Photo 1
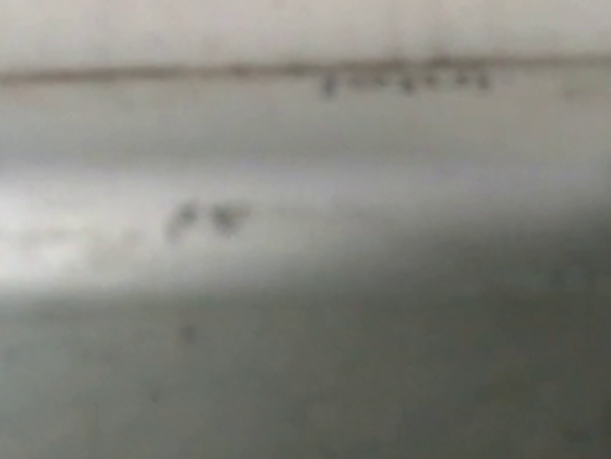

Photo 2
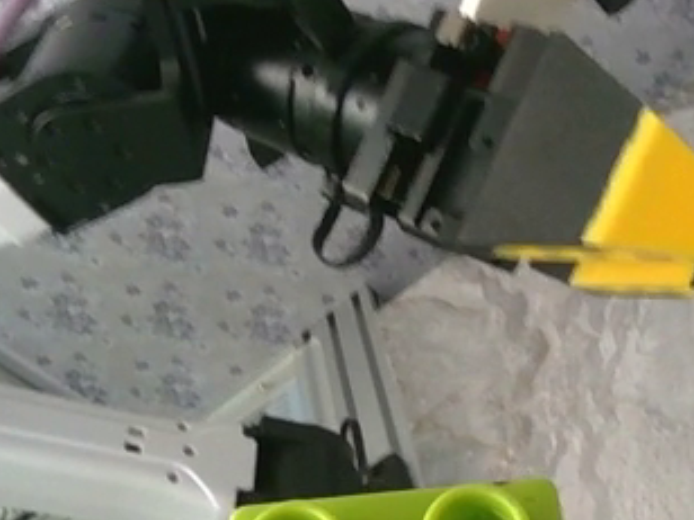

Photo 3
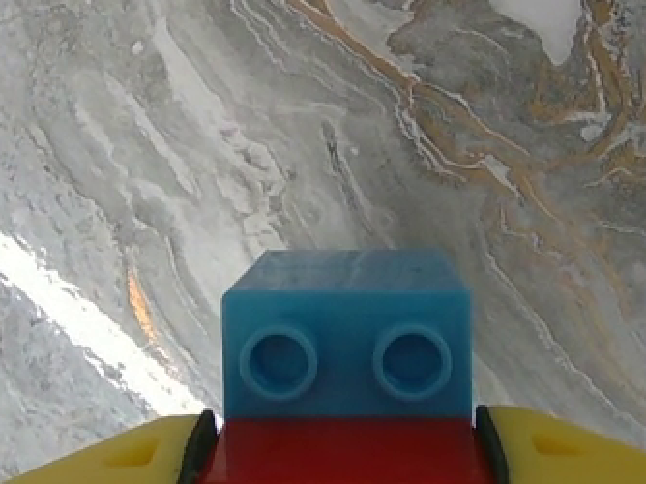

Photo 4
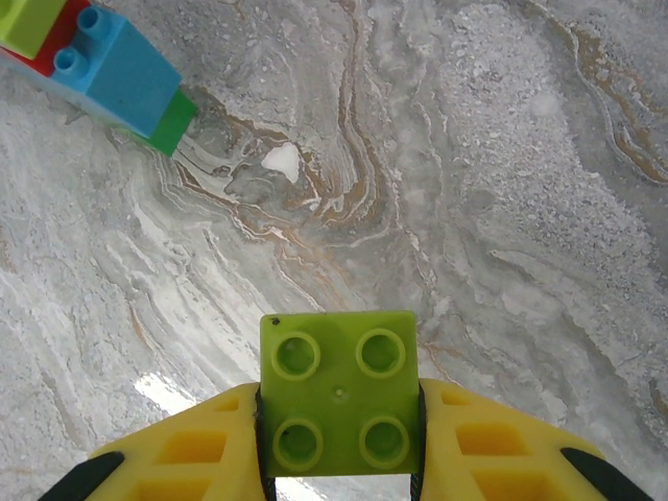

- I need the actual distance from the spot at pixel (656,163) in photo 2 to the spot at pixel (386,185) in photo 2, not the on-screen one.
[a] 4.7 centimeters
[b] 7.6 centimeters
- b
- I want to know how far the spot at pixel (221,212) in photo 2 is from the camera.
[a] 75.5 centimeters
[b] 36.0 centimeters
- a
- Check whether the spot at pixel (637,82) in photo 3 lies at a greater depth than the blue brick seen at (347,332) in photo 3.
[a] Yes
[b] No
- a
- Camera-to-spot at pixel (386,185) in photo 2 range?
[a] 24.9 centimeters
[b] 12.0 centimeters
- a
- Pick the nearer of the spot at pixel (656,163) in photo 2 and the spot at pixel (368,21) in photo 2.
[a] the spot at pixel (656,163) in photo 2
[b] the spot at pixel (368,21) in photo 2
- a
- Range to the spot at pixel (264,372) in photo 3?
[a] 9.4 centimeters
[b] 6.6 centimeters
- a
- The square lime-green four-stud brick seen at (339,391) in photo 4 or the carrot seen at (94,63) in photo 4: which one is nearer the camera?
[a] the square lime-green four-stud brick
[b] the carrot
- a
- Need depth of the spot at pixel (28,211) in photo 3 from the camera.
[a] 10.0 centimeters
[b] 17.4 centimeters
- b
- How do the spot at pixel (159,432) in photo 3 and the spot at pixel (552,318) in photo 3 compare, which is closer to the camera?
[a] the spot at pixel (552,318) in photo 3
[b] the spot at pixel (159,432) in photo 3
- b
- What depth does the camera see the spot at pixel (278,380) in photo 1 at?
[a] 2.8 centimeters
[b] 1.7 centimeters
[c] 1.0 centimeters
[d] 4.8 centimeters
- a
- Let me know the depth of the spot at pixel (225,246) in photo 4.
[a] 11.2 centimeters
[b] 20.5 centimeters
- b
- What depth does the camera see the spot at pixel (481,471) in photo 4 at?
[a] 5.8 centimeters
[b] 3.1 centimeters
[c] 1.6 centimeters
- a
